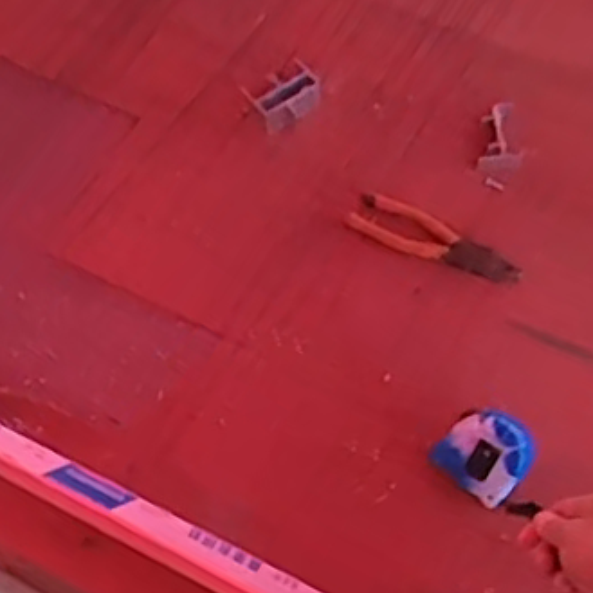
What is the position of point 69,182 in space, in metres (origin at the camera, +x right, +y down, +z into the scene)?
(-0.229, -0.113, 1.050)

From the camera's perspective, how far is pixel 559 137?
1.030 meters

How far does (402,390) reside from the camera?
0.897 meters

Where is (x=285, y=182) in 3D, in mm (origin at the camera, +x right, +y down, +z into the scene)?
(-11, -111, 1031)

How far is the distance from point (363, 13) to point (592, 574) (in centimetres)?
74.2

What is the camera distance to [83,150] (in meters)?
1.070

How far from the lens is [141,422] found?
90.4cm

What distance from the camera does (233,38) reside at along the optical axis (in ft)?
3.862

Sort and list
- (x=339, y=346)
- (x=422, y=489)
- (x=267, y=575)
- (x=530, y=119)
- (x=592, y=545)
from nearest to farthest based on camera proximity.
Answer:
(x=592, y=545) → (x=267, y=575) → (x=422, y=489) → (x=339, y=346) → (x=530, y=119)

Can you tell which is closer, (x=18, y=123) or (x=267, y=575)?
(x=267, y=575)

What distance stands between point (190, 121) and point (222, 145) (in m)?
0.041

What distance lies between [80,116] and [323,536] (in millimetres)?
522

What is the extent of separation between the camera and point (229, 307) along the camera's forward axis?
37.81 inches

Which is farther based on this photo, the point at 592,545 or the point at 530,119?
the point at 530,119

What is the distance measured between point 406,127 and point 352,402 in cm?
32.6

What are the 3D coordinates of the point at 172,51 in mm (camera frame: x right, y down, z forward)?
(-135, -265, 1144)

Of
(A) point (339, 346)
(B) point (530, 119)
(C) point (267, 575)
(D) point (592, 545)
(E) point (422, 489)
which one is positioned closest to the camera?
(D) point (592, 545)

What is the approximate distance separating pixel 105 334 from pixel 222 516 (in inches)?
8.25

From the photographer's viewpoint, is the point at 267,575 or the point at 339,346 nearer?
the point at 267,575

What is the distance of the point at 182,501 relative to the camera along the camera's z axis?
0.875 metres

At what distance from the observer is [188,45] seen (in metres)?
1.148

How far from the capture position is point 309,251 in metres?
0.991

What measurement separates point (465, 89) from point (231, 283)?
325 millimetres
